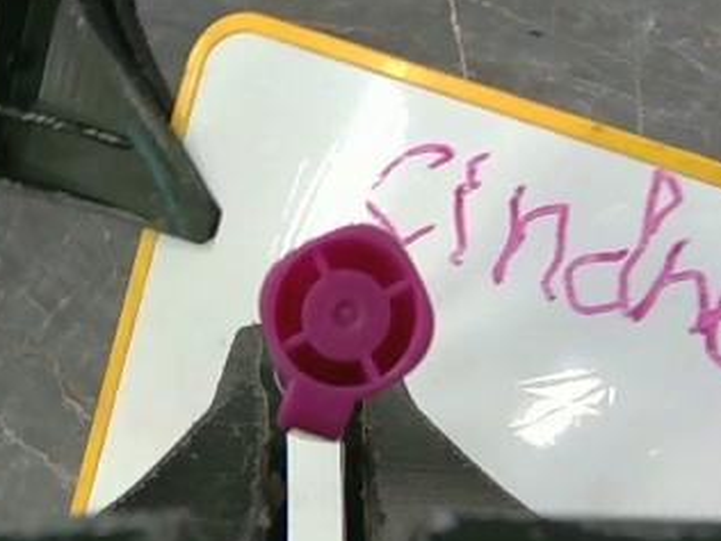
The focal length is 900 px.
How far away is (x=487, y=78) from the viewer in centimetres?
42.0

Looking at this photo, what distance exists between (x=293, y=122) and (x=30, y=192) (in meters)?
0.086

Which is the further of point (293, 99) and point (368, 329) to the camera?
point (293, 99)

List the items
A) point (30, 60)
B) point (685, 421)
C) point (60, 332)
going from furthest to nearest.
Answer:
point (60, 332) > point (30, 60) > point (685, 421)

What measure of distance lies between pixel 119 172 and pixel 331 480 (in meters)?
0.115

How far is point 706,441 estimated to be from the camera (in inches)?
8.99

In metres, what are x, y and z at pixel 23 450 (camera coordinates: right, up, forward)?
(-0.141, -0.075, 0.369)

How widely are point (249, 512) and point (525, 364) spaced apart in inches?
6.61

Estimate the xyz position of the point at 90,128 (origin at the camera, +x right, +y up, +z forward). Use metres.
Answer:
(-0.084, 0.044, 0.273)

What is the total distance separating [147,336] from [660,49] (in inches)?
10.64

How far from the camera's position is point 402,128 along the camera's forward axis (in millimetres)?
252

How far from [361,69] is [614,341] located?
0.102 metres

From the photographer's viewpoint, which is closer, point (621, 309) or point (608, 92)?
point (621, 309)

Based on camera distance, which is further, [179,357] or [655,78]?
[655,78]

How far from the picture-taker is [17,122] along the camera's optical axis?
0.902ft

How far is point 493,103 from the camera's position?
241 millimetres

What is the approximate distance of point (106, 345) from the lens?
0.385m

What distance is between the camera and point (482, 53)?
42.6 centimetres

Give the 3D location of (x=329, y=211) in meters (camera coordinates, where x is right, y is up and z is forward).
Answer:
(-0.009, 0.018, 0.263)

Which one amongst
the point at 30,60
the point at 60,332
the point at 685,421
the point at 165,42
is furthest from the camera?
the point at 165,42

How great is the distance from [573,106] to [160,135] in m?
0.210

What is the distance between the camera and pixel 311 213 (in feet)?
0.871

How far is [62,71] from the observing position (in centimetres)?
27.1
